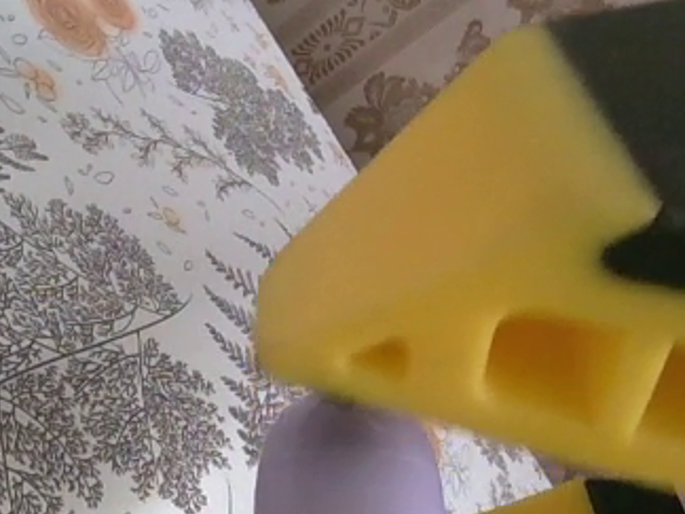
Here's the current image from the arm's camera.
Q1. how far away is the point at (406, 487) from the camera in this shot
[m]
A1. 0.079 m

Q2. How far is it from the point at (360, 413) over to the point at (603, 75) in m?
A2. 0.040 m

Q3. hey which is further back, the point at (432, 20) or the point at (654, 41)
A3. The point at (432, 20)

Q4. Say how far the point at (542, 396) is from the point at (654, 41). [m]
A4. 0.036 m

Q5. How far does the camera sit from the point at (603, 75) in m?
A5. 0.073 m

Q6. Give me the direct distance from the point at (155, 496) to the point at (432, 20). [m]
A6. 0.423 m

